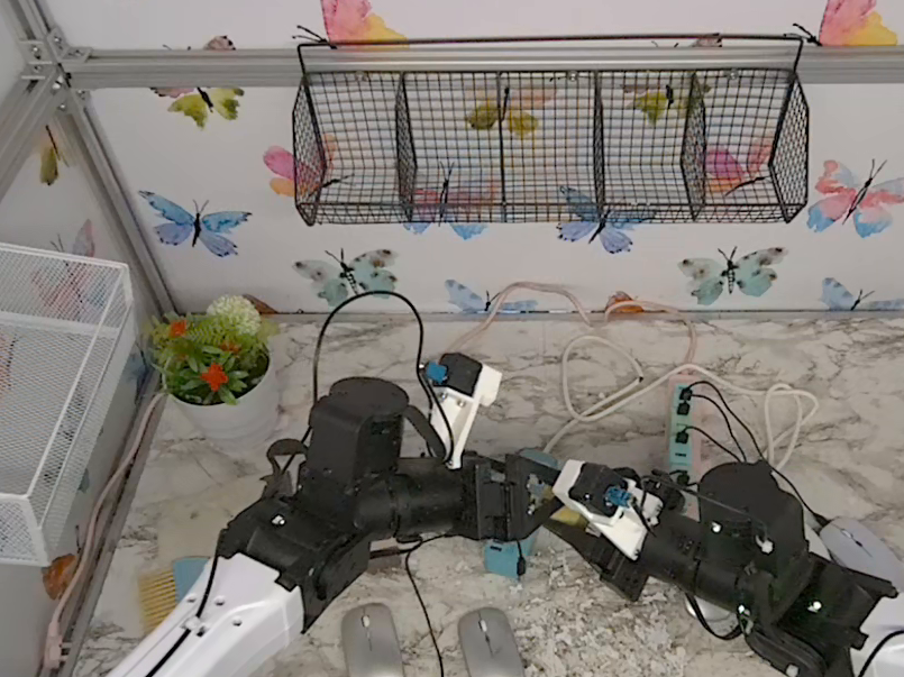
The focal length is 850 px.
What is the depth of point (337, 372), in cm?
119.2
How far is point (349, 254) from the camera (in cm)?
120.6
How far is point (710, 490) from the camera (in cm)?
60.0
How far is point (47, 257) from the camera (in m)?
0.77
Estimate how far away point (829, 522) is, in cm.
100.9
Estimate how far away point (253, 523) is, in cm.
56.9
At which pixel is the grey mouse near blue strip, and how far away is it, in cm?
(494, 662), 88.9 cm
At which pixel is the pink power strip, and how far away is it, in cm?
(679, 394), 104.2 cm
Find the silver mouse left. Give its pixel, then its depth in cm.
(371, 634), 90.9 cm
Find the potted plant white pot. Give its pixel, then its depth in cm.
(200, 422), 102.5 cm
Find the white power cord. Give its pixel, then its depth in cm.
(566, 345), 120.2 cm
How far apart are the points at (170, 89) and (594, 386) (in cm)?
64.2
